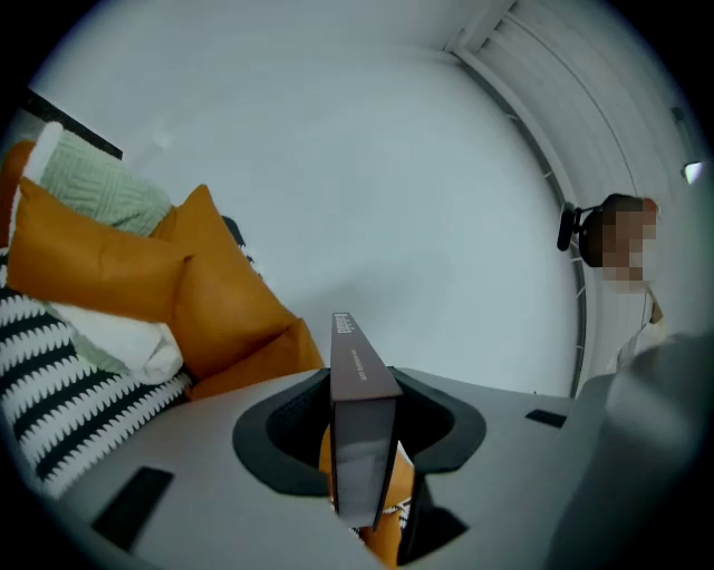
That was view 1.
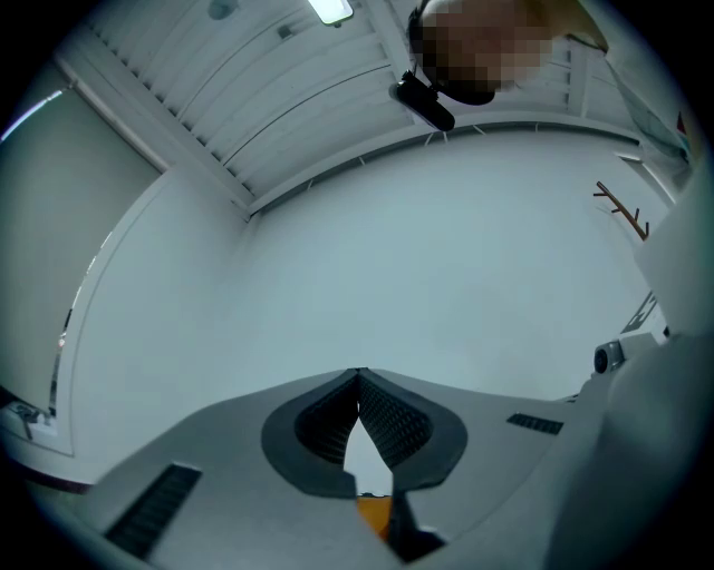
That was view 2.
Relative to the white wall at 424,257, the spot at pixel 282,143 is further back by 57.7 centimetres.
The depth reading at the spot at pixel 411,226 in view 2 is 93.1 centimetres.
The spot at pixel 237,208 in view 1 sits 65.1 centimetres from the camera.
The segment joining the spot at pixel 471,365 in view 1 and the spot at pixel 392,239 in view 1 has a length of 85.5 centimetres.
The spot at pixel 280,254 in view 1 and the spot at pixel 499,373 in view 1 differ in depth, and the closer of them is the spot at pixel 280,254 in view 1.
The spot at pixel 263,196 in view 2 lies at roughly 175.0 centimetres from the camera.
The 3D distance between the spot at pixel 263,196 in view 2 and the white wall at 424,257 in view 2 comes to 197.2 centimetres.
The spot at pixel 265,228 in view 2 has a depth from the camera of 168.7 centimetres.
